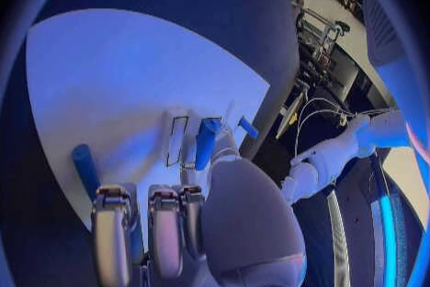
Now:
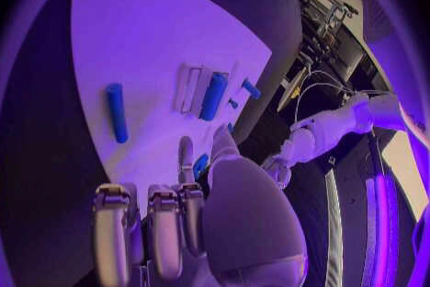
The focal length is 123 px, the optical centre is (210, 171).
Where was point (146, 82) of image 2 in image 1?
[121, 138]
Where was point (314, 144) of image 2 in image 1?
[317, 178]
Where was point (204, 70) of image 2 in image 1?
[191, 118]
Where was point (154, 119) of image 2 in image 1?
[136, 174]
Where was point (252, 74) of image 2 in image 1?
[248, 111]
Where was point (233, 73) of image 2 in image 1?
[228, 114]
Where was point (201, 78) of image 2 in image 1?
[188, 127]
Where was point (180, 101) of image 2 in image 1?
[165, 154]
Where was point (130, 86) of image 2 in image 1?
[103, 145]
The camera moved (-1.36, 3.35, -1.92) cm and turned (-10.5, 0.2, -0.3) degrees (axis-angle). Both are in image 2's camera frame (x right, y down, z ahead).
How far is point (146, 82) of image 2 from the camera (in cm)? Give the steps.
Same point in image 1: (121, 138)
Lens distortion: too large to triangulate
Depth by eye ≈ 10.5 cm
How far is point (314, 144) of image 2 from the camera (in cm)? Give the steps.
Same point in image 1: (317, 178)
Lens distortion: too large to triangulate
Depth by eye ≈ 29.9 cm
